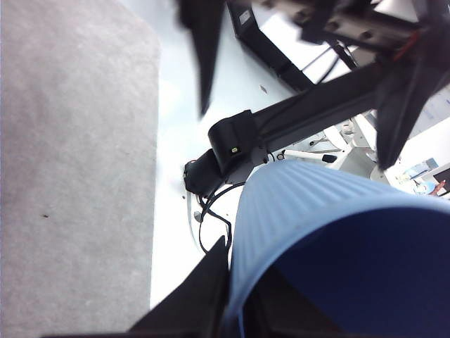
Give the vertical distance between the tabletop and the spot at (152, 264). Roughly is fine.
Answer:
Its height is 0 centimeters.
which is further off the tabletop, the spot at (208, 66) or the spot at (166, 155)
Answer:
It's the spot at (208, 66).
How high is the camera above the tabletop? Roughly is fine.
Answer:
The camera is at 32 centimeters.
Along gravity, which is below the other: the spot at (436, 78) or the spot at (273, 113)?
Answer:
The spot at (273, 113) is lower.
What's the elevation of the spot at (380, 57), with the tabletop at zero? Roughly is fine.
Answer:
Its height is 33 centimeters.
